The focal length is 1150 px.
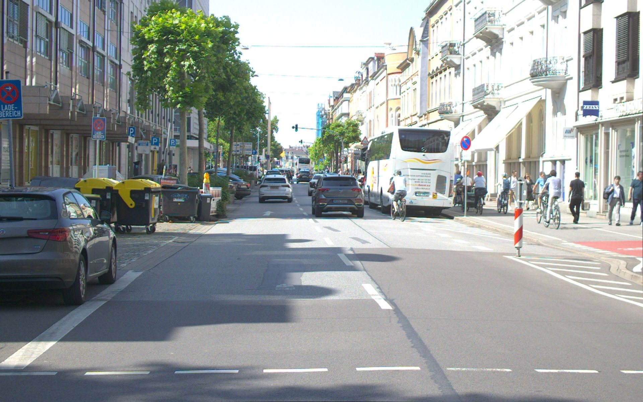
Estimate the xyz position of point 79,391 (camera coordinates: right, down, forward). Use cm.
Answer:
(-176, 142, 842)

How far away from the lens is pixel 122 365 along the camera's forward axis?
9.48 m

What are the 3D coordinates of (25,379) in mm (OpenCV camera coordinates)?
(-2299, 1416, 8976)

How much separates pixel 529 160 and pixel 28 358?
49.5 m

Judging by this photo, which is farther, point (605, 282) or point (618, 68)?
point (618, 68)

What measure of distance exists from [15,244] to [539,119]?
4594cm

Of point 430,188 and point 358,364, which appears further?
point 430,188

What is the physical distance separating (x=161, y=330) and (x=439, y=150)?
111 ft

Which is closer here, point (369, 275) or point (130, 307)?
point (130, 307)

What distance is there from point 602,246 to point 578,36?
22198 millimetres

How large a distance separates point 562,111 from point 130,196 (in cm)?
2626

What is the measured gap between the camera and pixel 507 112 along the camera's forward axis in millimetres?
64214

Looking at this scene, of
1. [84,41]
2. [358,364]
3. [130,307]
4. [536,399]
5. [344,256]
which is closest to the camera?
[536,399]

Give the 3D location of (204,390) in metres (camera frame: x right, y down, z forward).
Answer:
(-0.84, 1.41, 8.43)

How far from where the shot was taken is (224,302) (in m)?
14.2

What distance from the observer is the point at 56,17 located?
174 feet

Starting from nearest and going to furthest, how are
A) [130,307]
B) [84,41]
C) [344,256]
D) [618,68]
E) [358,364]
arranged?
[358,364], [130,307], [344,256], [618,68], [84,41]

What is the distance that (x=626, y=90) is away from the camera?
40.4 meters

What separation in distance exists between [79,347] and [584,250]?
18415mm

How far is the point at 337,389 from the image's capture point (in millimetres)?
8354

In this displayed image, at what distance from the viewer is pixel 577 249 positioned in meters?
27.0

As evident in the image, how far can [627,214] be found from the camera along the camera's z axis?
121ft

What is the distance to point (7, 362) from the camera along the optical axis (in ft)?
31.5
